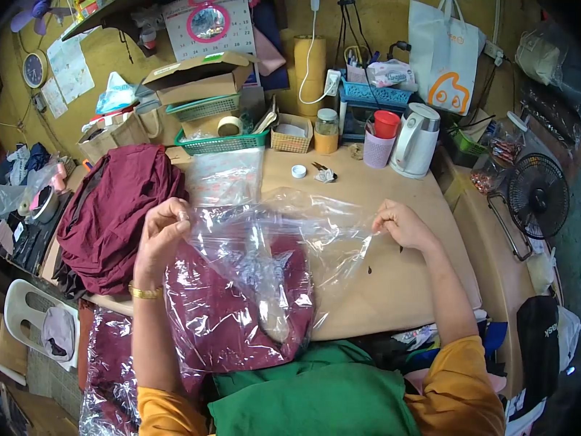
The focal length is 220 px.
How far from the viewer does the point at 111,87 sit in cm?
57.7

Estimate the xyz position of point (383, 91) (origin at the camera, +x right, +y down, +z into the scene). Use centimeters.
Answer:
(29.3, -39.4, 57.2)

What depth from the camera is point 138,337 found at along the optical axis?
0.237 metres

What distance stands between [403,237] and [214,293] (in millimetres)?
375

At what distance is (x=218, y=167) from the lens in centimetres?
66.3

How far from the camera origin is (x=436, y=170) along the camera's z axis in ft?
2.639

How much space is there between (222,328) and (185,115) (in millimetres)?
617

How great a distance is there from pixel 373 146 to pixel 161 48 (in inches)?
32.31

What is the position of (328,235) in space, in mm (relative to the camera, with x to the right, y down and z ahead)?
(74, 35, 432)

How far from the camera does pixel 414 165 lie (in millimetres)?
596

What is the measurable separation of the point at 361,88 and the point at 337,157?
247mm

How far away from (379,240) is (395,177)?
256 millimetres

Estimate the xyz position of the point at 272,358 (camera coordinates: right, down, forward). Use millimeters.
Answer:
(-30, 253, 345)

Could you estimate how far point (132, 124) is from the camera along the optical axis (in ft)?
1.885

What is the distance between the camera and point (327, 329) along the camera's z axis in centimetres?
40.6

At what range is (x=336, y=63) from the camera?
57.3 cm

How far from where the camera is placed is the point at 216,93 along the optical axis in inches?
21.24
